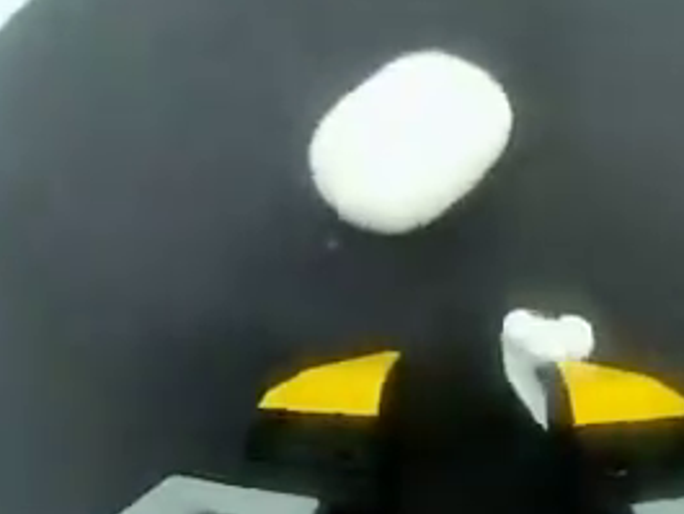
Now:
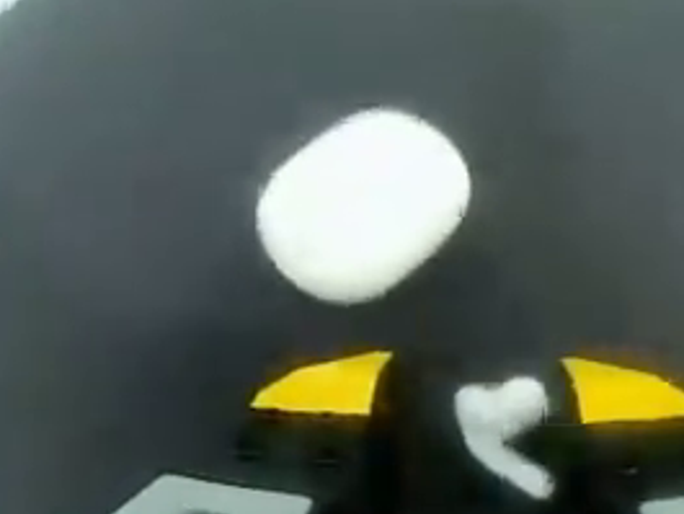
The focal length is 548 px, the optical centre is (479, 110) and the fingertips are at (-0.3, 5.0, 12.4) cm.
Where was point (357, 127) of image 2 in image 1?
[402, 67]
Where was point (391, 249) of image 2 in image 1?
[436, 179]
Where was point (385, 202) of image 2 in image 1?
[429, 135]
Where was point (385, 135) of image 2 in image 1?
[428, 74]
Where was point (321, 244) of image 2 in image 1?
[370, 176]
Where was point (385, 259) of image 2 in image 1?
[431, 189]
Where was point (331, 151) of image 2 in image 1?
[377, 92]
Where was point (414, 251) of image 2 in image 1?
[458, 180]
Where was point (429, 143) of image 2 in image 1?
[471, 79]
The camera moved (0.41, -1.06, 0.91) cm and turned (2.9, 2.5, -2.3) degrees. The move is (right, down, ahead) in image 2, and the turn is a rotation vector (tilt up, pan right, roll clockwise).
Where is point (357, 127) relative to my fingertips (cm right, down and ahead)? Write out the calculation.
Match in image 1: (402, 67)
Lens distortion: small
With the camera's turn undone = (402, 67) rotated by (-2.9, -2.5, 2.3) degrees = (379, 91)
Shift in y = 91 - 127 = -36 px
Pixels from centre = 91 - 110 = -19 px
Depth = (focal length * move down - pixels from centre * move ahead) / shift = (548 * (-1.06) - (-19) * 0.91) / (-36) = (-580.88 - (-17.29)) / (-36) = -563.59 / (-36) = 15.7 cm
Right of the camera = (x - centre x) * depth / focal length = (357 - 479) * 15.7 / 548 = -3.5 cm
Down from the camera = (y - centre y) * depth / focal length = (127 - 110) * 15.7 / 548 = 0.5 cm
From the fingertips = (right, down, depth) - fingertips = (-3.5, 0.5, 15.7) - (-0.3, 5.0, 12.4) = (-3.2, -4.5, 3.3) cm
Would the fingertips close on that exact spot? no
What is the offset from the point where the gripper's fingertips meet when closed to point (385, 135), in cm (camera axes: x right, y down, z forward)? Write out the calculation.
Match in image 1: (428, 74)
Lens distortion: small
With the camera's turn undone = (428, 74) rotated by (-2.9, -2.5, 2.3) degrees = (405, 99)
Shift in y = 99 - 135 = -36 px
Pixels from centre = 99 - 110 = -11 px
Depth = (focal length * move down - pixels from centre * move ahead) / shift = (548 * (-1.06) - (-11) * 0.91) / (-36) = (-580.88 - (-10.01)) / (-36) = -570.87 / (-36) = 15.9 cm
Right of the camera = (x - centre x) * depth / focal length = (385 - 479) * 15.9 / 548 = -2.7 cm
Down from the camera = (y - centre y) * depth / focal length = (135 - 110) * 15.9 / 548 = 0.7 cm
From the fingertips = (right, down, depth) - fingertips = (-2.7, 0.7, 15.9) - (-0.3, 5.0, 12.4) = (-2.4, -4.3, 3.5) cm
Would the fingertips close on that exact spot? no
